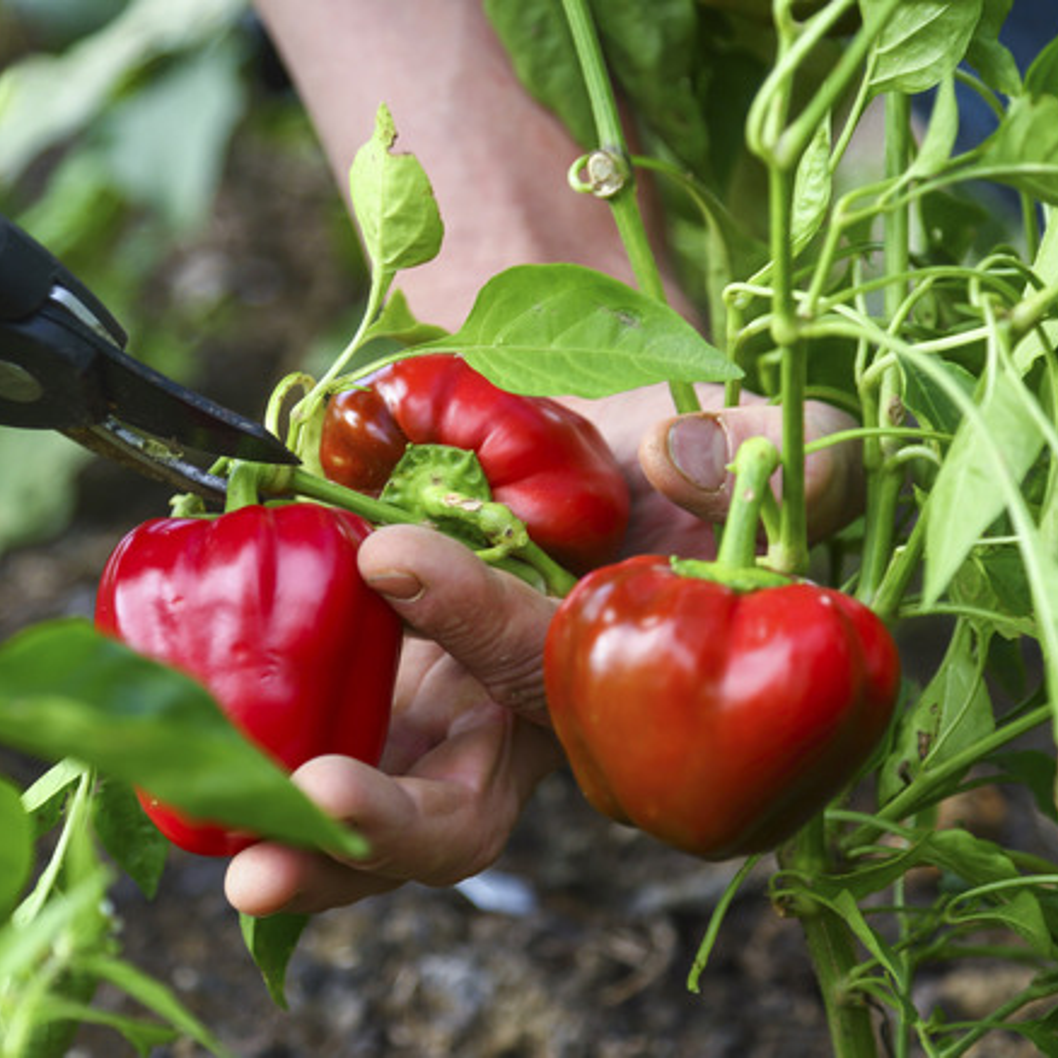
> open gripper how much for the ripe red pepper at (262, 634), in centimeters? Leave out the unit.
7.4
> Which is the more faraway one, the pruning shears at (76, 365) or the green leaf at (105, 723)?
pruning shears
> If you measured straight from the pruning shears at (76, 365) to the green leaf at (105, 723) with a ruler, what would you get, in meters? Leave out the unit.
0.276
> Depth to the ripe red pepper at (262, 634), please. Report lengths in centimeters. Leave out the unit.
58.5
